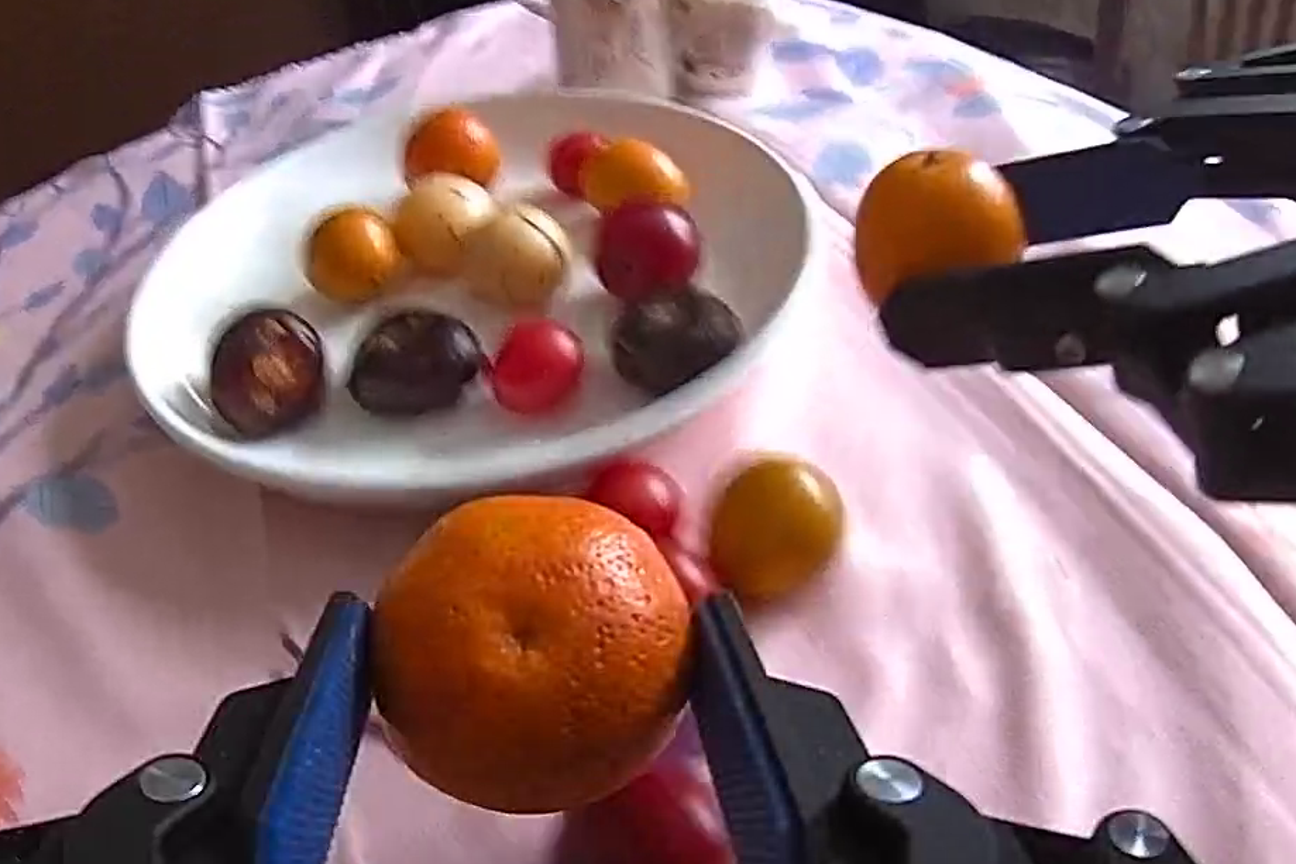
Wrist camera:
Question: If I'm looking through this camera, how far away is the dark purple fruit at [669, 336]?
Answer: 0.258 metres

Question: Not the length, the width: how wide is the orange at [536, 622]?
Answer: 0.042 metres

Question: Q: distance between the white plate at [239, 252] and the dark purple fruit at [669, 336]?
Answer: 0.198 metres

